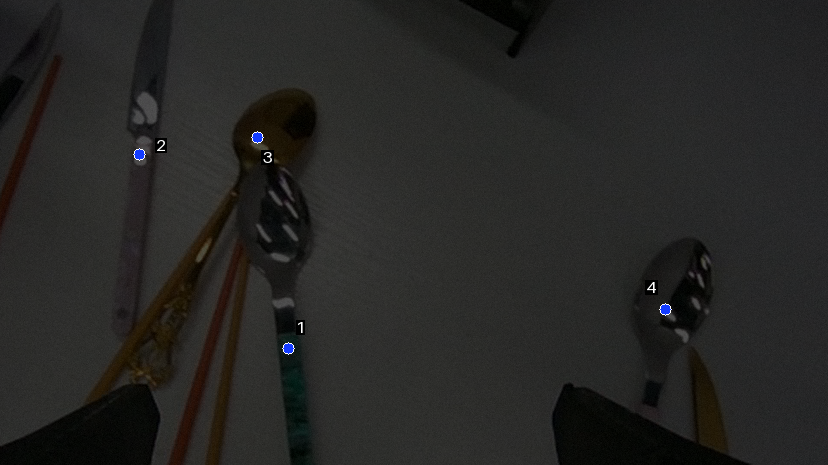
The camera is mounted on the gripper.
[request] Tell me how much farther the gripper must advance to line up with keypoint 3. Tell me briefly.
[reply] 25.0 centimeters ahead.
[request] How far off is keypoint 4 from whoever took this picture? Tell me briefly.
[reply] 36.7 centimeters from the camera.
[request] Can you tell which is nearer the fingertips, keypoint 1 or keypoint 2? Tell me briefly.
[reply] It's keypoint 1 that's closer.
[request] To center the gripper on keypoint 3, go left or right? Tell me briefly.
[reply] Going by the photo, left.
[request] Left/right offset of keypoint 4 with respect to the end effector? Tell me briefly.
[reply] Just about 17.0 centimeters to the right.
